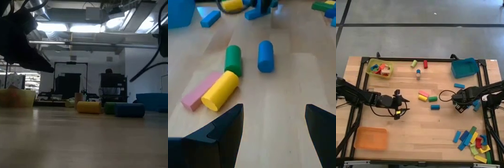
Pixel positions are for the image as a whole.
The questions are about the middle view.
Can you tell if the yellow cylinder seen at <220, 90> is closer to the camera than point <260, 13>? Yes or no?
Yes.
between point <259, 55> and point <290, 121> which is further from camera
Point <259, 55>.
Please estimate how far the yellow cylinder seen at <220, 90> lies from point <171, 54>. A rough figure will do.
Approximately 20 cm.
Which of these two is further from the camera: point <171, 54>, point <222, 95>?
Point <171, 54>.
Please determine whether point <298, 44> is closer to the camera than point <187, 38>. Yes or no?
Yes.
